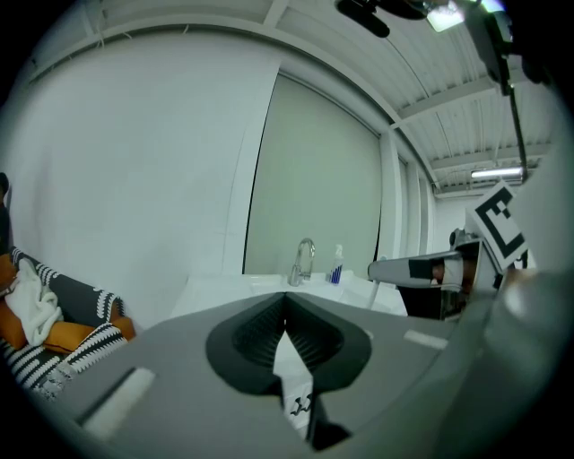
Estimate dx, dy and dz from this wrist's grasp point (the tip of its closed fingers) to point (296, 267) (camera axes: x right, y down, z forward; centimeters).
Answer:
(3.6, 14.9, 57.8)

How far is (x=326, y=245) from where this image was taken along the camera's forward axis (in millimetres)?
1113

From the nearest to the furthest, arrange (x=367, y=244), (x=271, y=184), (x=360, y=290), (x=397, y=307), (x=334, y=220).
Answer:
(x=397, y=307), (x=360, y=290), (x=271, y=184), (x=334, y=220), (x=367, y=244)

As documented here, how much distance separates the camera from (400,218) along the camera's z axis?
60.29 inches

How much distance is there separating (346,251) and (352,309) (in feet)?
4.244

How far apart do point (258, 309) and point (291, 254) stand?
0.880 meters

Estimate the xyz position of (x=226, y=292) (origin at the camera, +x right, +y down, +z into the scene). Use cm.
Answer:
(-26.8, 27.9, 52.8)

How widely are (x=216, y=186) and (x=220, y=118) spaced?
0.407 m

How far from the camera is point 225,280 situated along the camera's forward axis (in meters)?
0.574

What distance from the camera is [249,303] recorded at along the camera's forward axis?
0.280ft

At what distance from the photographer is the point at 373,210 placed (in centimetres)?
151.0

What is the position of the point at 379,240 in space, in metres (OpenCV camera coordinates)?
(1.232, 0.160, 1.611)

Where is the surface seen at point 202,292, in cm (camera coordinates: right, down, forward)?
(-35.8, 26.8, 48.0)

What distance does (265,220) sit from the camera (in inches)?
33.86

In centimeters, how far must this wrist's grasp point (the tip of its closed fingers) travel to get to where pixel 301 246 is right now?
57.7

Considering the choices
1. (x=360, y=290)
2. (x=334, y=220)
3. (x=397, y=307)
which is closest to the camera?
(x=397, y=307)

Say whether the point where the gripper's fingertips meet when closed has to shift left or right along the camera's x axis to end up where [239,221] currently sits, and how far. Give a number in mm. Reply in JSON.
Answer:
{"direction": "left", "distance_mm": 246}

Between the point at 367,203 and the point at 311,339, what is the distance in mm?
1680

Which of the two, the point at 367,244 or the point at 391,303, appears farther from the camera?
the point at 367,244

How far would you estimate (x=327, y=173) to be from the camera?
3.709ft

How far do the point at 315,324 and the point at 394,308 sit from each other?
2.353 ft

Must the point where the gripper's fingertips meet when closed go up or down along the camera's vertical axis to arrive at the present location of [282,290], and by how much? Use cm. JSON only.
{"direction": "down", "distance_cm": 24.8}

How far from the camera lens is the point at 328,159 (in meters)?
1.145

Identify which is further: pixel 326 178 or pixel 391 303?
pixel 326 178

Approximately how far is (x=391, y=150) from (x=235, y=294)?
2516 millimetres

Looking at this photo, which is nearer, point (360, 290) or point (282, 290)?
point (282, 290)

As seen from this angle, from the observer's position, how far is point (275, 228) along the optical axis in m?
0.895
